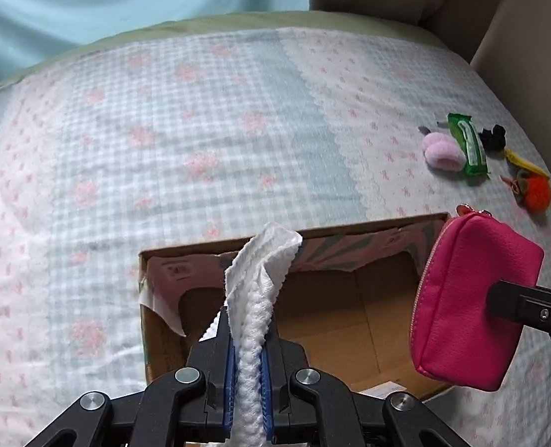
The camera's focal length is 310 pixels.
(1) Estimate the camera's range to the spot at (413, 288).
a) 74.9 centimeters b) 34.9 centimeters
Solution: b)
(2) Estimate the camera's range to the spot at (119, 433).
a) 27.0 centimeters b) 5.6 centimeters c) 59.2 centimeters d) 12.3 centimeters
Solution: b)
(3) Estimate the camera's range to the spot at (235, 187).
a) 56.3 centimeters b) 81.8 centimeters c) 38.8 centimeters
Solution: c)
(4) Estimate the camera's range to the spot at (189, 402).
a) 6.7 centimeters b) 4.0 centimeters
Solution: a)
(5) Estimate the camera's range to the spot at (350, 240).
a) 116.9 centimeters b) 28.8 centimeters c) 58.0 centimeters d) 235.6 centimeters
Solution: b)
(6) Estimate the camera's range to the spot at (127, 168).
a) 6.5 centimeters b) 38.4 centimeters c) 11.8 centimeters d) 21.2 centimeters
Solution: b)
